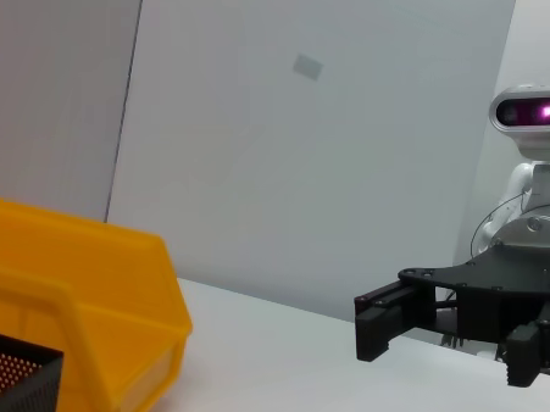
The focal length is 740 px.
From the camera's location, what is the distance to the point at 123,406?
0.436 metres

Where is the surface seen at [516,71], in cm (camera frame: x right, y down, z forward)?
(79.1, -44.2, 240.2)

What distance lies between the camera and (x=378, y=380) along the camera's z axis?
0.661 meters

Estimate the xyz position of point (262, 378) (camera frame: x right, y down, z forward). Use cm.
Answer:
(-1.0, 14.3, 62.2)

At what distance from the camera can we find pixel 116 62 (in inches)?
31.42

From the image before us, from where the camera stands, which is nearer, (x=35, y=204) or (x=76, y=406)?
(x=76, y=406)

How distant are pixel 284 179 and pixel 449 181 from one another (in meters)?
0.181

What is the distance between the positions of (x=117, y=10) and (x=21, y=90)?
6.85 inches

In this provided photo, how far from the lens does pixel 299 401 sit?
59.2cm

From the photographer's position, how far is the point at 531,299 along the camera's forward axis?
13.67 inches

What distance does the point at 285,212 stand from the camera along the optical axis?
2.736 feet

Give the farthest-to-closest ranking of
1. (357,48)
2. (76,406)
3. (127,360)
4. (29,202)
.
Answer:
(357,48)
(29,202)
(127,360)
(76,406)

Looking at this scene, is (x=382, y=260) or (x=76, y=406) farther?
(x=382, y=260)

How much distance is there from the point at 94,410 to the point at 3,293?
8.0 centimetres

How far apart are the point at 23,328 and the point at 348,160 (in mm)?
469

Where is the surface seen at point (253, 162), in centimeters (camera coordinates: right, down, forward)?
(-2.5, -4.9, 83.0)

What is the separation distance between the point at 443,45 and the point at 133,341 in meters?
0.459

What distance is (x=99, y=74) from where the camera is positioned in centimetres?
76.9

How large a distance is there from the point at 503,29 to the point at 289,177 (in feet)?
0.908

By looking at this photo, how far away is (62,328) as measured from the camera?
1.338 feet

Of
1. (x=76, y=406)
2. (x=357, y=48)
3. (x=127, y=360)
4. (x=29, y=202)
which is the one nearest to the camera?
(x=76, y=406)

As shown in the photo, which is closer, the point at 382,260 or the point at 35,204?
the point at 35,204

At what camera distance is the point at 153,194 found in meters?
0.851
